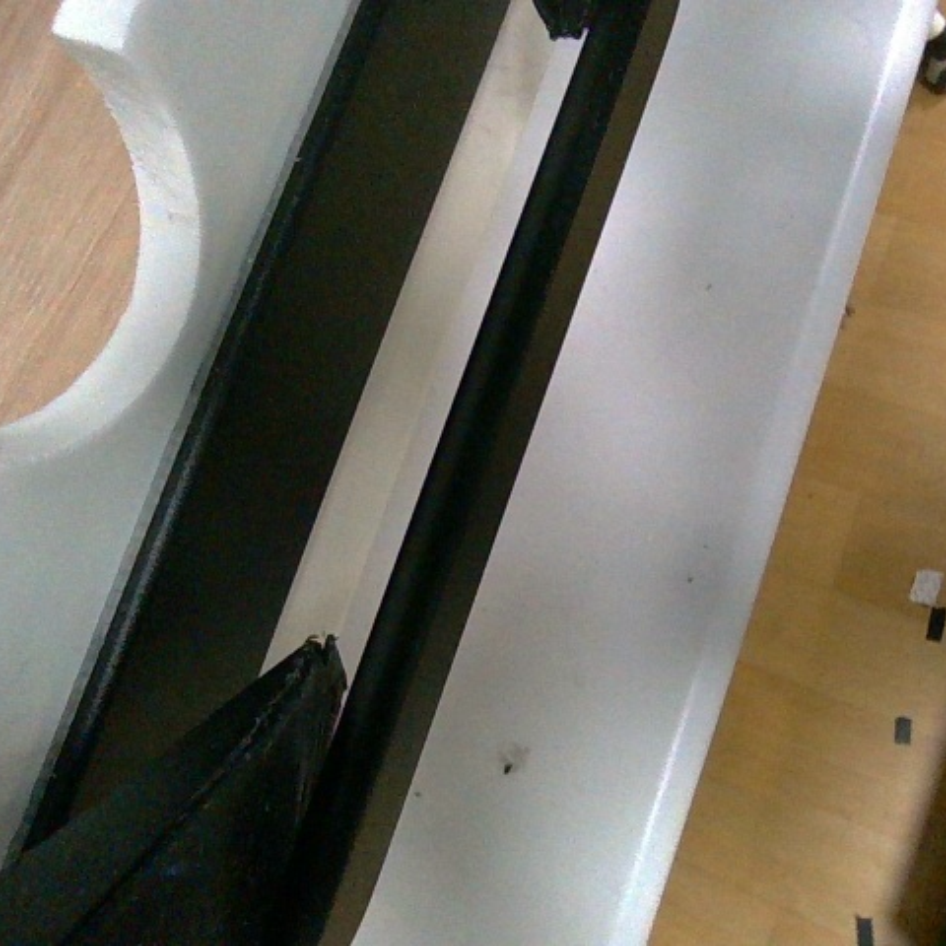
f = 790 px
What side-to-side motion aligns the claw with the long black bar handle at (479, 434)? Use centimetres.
2.0 centimetres to the left, more or less.
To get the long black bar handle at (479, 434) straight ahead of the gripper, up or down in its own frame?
It's up.
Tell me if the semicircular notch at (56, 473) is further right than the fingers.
No
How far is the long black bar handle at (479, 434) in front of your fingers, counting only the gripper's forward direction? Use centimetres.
Something like 0.7 centimetres.
